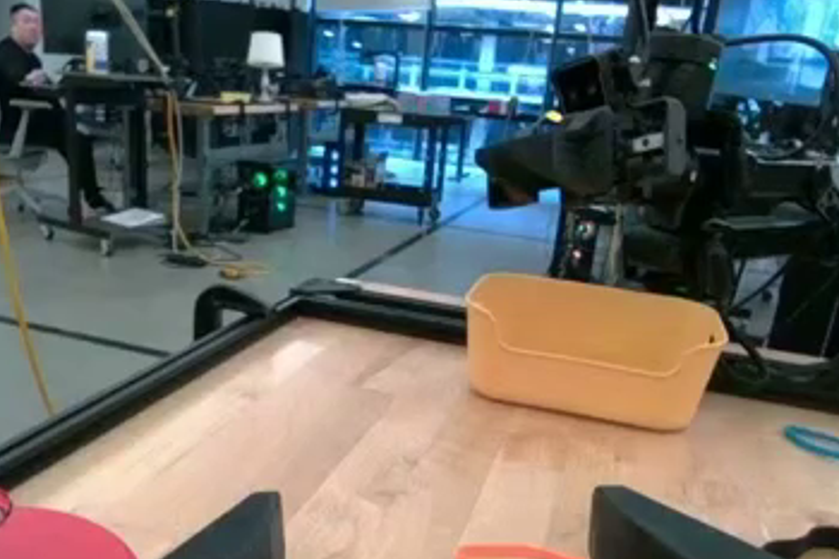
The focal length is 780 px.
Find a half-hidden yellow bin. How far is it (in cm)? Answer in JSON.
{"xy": [650, 346], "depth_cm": 68.7}
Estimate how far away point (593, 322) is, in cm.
70.6
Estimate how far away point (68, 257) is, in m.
4.271
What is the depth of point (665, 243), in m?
0.672
